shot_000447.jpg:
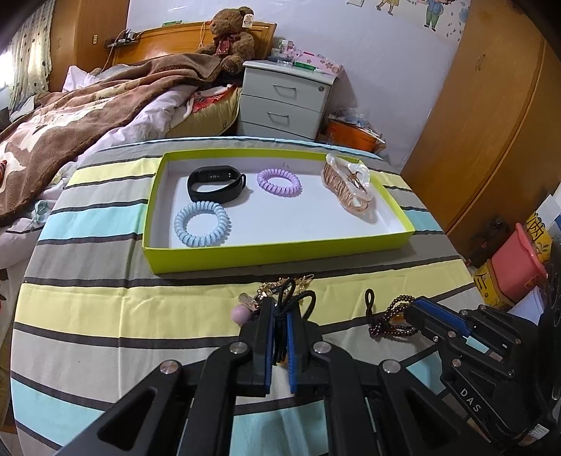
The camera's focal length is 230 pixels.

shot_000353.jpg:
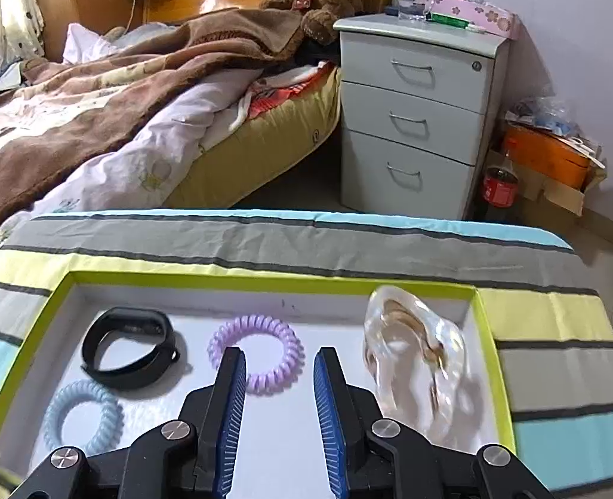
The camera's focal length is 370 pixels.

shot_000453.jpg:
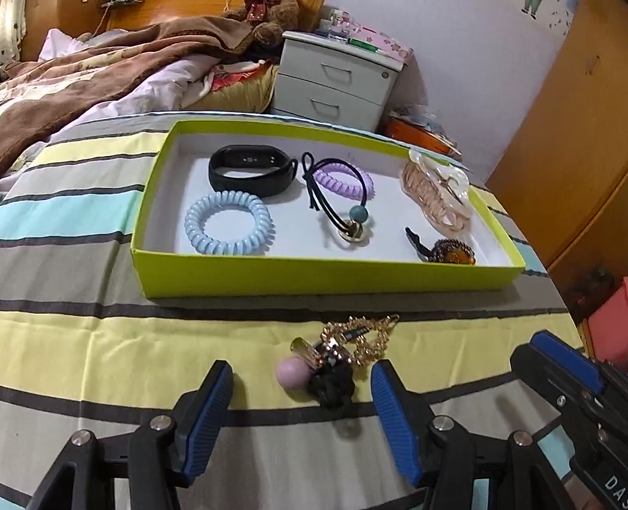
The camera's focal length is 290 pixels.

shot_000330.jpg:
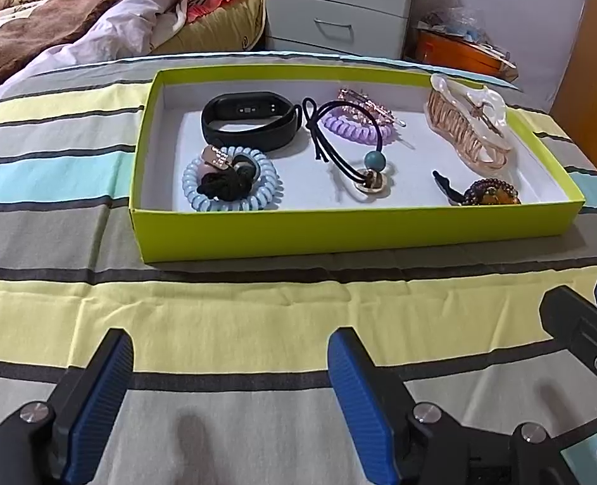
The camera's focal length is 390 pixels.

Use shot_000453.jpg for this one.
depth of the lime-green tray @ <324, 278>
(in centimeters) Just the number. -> 14.2
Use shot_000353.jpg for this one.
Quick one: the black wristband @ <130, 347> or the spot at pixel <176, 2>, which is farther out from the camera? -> spot at pixel <176, 2>
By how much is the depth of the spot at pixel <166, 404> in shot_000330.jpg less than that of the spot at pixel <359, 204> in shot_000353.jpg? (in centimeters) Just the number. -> 96.3
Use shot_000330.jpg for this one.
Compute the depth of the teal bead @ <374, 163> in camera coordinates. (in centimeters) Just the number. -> 22.2
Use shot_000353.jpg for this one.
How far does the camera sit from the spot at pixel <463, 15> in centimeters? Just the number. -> 82.4
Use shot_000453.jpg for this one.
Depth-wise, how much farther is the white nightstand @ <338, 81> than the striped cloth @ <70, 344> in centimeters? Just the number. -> 73.0
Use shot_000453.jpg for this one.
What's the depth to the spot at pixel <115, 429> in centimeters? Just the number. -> 8.1
